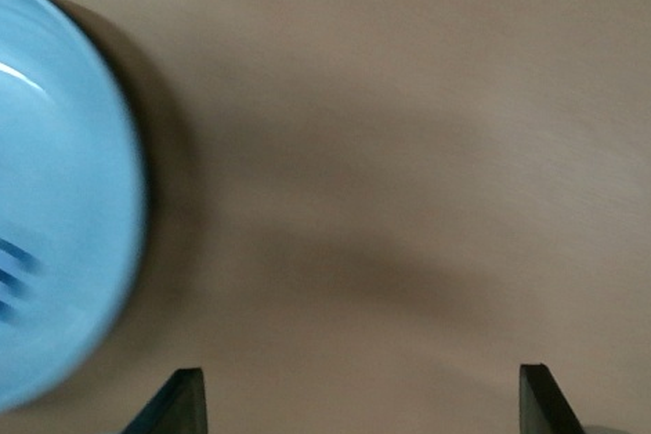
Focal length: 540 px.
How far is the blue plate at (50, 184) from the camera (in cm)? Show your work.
True span: about 16.4 cm
Edges: (49, 3), (49, 389)
Span in pixels = 389 - 3 = 386 px
Depth = focal length * true span / span in pixels = 540 * 16.4 / 386 = 22.9 cm
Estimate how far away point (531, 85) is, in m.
0.23
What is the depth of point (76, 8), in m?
0.24
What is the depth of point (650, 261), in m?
0.23
